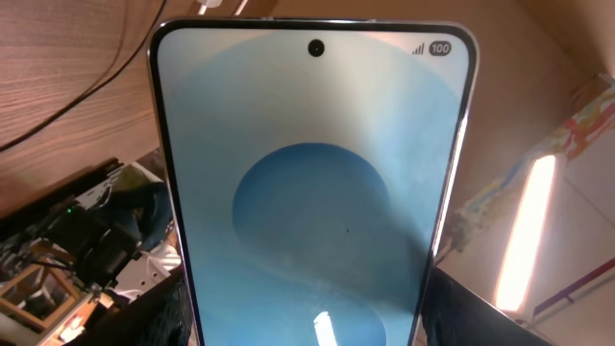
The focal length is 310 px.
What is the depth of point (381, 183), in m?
0.080
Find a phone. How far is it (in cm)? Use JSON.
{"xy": [310, 107], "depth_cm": 7.3}
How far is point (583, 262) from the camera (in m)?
1.914
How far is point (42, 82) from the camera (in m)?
0.298
